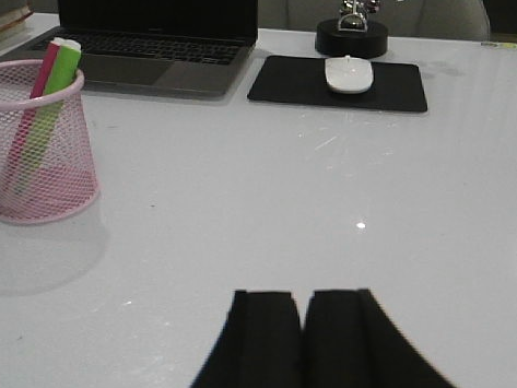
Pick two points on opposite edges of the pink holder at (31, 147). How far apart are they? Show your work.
Actual size ~ 13.0 cm
Opposite edges: (12, 61), (33, 223)
Apparent size = sqrt((33 - 12)**2 + (223 - 61)**2) = 163 px
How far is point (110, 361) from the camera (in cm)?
30.3
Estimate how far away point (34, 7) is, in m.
1.160
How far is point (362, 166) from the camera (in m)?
0.499
